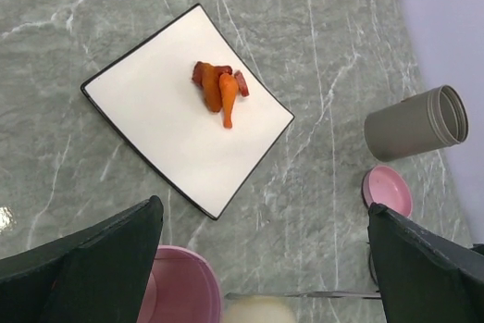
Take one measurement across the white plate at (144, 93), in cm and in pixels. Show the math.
True span ≈ 21.4 cm
Opposite edges: (138, 45), (249, 173)
Span in pixels = √((249 − 138)² + (173 − 45)²) = 169 px
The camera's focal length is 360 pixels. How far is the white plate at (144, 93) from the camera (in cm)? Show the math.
Distance from the camera = focal length × true span ÷ span in pixels = 360 × 21.4 ÷ 169 = 45.6 cm
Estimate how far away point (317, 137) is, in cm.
62.7
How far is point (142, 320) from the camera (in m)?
0.39
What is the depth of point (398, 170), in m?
0.76
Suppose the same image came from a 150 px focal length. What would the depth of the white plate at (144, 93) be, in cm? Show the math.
Distance from the camera = focal length × true span ÷ span in pixels = 150 × 21.4 ÷ 169 = 19.0 cm
